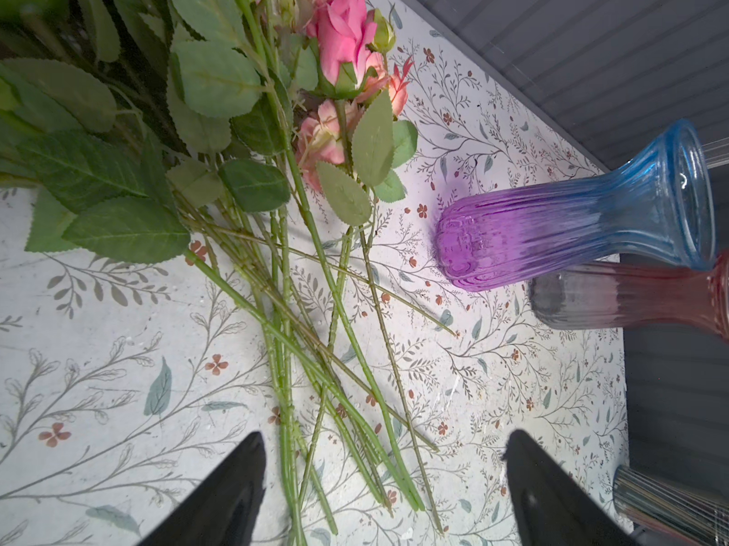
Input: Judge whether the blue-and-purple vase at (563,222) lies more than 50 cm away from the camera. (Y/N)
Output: N
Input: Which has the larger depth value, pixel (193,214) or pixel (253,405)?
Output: pixel (253,405)
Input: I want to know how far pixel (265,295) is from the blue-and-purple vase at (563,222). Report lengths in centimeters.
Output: 25.4
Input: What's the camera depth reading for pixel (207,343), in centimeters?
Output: 23.5
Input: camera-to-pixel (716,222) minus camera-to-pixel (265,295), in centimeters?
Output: 33.8
